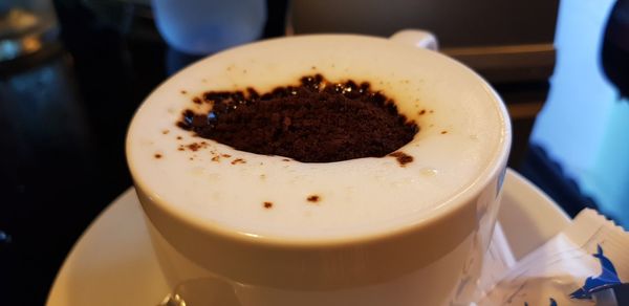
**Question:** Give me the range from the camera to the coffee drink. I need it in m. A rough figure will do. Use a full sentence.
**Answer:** The coffee drink is at a depth of 0.20 m.

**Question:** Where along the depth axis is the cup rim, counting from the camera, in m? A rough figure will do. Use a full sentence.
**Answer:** The z-distance from the camera to the cup rim is 0.19 m.

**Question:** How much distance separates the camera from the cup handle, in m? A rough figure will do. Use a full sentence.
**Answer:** The distance between the lens and the cup handle is 0.28 m.

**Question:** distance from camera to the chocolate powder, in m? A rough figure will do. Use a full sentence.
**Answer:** Relative to the camera, the chocolate powder sits at a depth of 0.23 m.

